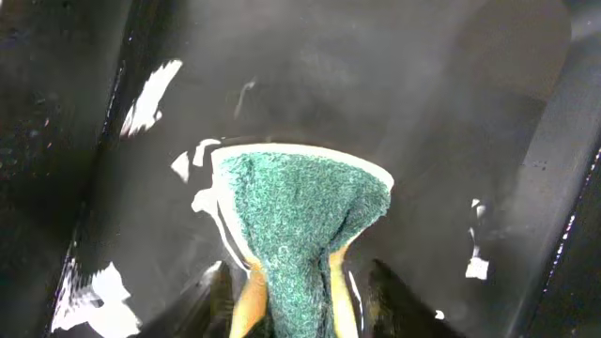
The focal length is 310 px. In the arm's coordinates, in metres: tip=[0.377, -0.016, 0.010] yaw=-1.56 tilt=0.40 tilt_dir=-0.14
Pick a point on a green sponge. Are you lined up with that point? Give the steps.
Green sponge: pixel (300, 207)
Where the gripper would land: (297, 277)
Gap right in the image ~ 0.000 m
Gap up in the image ~ 0.024 m
Image right, in the arm's axes = (cos(yaw), sin(yaw)) = (cos(-1.56), sin(-1.56)) = (0.011, -1.000)
Image up, in the arm's axes = (-sin(yaw), cos(yaw)) = (1.000, 0.011)
Move = gap right * image right + gap up * image up = 0.000 * (0.011, -1.000) + 0.024 * (1.000, 0.011) = (0.024, 0.000) m
Goal = tip + move = (0.377, -0.016) + (0.024, 0.000) = (0.401, -0.016) m
Length of the move = sqrt(0.024**2 + 0.000**2) = 0.024 m
Lined up (within 0.02 m)? 0.024 >= 0.02, so no
